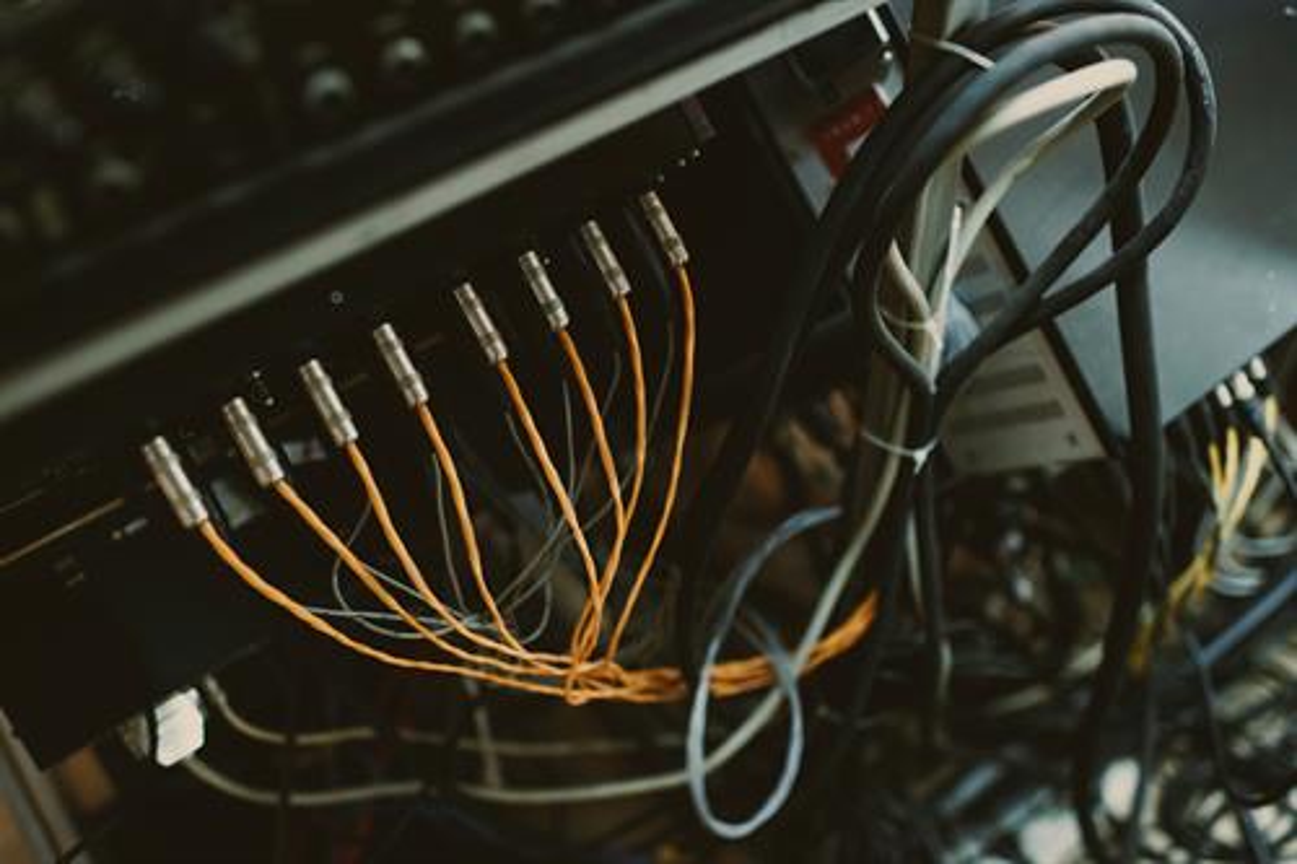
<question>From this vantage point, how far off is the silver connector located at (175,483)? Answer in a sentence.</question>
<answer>The silver connector located at (175,483) appears at a camera distance of 22.7 inches.</answer>
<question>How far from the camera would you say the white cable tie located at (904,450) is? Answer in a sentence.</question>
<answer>The estimated depth of the white cable tie located at (904,450) from the camera is 26.7 inches.</answer>
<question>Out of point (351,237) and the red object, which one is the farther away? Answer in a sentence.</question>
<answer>Of the pair point (351,237) and the red object, the one farther out is the red object.</answer>
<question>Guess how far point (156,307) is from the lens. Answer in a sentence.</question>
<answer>The distance from the camera to point (156,307) is 18.5 inches.</answer>
